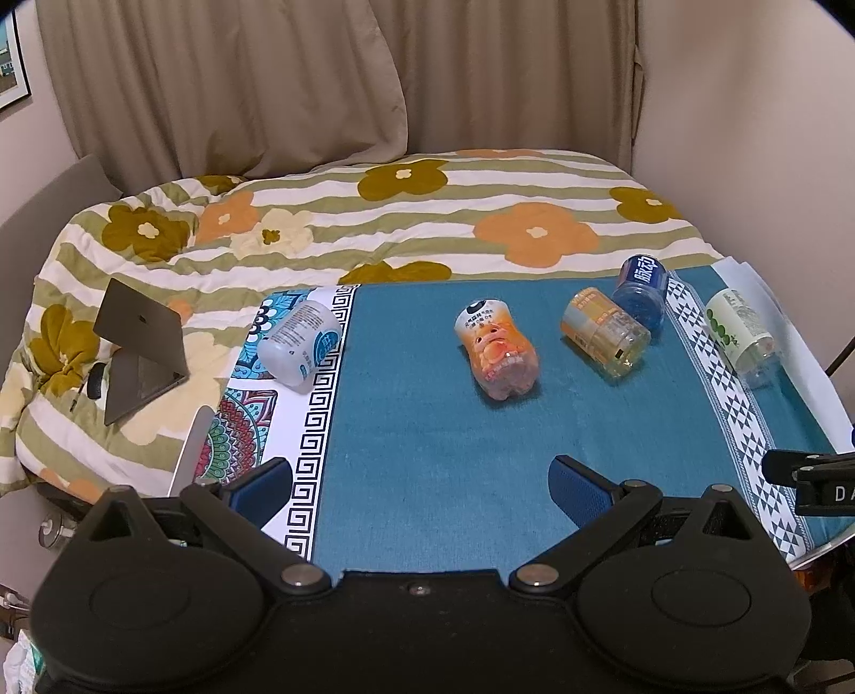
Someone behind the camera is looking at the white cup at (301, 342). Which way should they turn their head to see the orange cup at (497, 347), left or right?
right
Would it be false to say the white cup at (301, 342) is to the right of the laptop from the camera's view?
no
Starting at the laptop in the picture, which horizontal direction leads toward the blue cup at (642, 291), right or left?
right
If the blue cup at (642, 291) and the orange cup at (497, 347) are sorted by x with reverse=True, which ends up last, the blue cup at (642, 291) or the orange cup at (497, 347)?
the orange cup
